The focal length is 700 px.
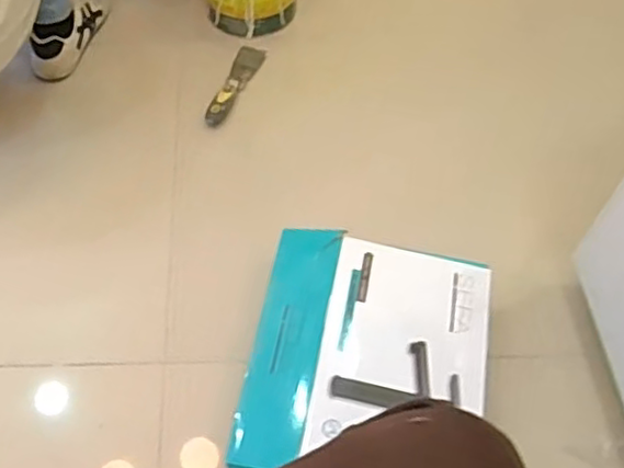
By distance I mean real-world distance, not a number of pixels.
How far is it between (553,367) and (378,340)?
0.820 ft

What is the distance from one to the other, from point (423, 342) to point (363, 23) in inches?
33.59

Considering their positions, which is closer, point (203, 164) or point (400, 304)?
point (400, 304)

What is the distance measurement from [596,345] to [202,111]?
2.104ft

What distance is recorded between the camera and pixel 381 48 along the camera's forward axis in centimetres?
148.2

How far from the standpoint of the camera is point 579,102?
54.08 inches

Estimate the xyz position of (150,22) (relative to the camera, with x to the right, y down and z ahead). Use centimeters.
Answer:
(-29.1, -38.2, 121.6)

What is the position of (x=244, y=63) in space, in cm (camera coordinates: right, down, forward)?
(-11.6, -28.9, 116.1)

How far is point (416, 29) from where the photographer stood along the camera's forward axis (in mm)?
1461

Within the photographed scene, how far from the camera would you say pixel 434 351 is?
2.668ft

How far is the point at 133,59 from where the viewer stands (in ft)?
3.880

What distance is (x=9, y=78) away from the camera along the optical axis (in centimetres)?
115.3

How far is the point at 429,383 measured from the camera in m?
0.794

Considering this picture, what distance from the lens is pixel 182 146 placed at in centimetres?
105.5

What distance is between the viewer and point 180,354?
2.902 ft

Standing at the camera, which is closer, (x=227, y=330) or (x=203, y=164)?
(x=227, y=330)

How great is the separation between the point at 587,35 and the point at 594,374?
72.4 centimetres

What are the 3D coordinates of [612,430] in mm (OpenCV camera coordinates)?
(335, 221, 861)

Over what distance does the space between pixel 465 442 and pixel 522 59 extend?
1.185m

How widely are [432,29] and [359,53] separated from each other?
154 millimetres
